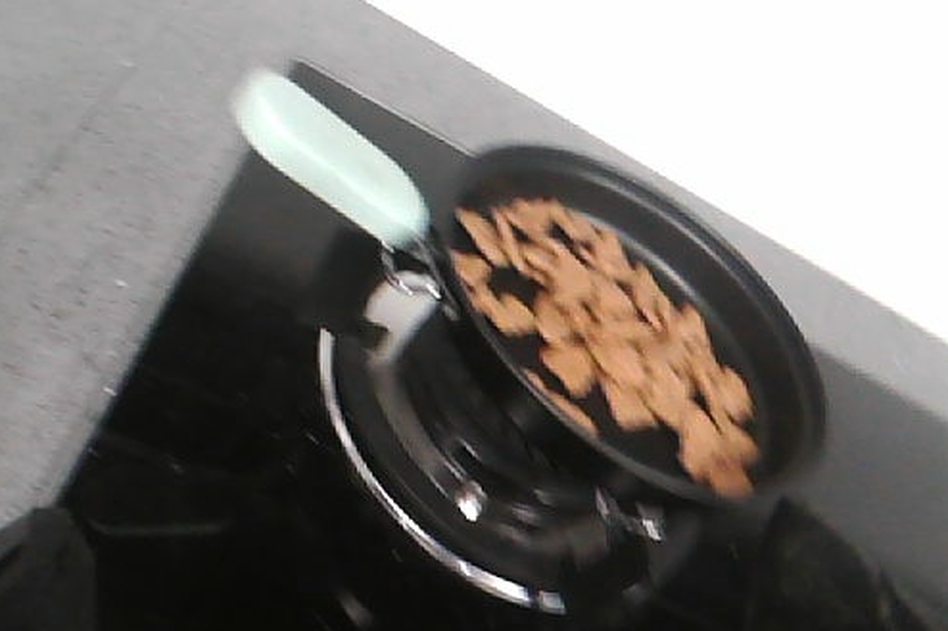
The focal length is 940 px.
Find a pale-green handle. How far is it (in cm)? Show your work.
Position in the image: (311, 146)
Edge pixels: (237, 90), (426, 231)
Size in pixels = √((426 - 237)² + (231 - 90)²) = 236 px
Actual size ≈ 6.8 cm
Depth = focal length · actual size / size in pixels = 940 · 6.8 / 236 = 27.1 cm
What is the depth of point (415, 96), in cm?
53.1
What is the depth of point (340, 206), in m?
0.271
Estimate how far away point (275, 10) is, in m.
0.517
